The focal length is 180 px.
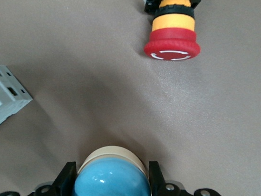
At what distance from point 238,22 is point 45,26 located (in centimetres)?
15.4

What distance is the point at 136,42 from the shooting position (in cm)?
14.8

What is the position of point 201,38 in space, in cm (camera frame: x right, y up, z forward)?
(5.7, 4.8, 14.9)

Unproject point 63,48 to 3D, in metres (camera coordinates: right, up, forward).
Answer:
(-0.054, 0.040, 0.146)

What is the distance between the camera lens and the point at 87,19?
145 millimetres

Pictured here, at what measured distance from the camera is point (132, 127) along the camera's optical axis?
0.154 meters

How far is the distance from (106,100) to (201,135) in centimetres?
8.5

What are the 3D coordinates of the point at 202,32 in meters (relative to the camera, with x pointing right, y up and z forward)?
(0.057, 0.052, 0.149)

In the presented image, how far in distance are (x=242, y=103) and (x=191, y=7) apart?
0.289ft

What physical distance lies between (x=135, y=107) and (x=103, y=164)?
52mm

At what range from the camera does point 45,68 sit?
0.147 m

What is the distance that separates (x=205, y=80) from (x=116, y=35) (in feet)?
0.265

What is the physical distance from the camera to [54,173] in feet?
0.512

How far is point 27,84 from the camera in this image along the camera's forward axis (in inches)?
5.83

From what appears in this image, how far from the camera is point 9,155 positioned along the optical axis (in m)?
0.153

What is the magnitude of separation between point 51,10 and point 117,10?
0.052 metres

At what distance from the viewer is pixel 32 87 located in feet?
0.487

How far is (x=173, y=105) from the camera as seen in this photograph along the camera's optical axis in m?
0.154
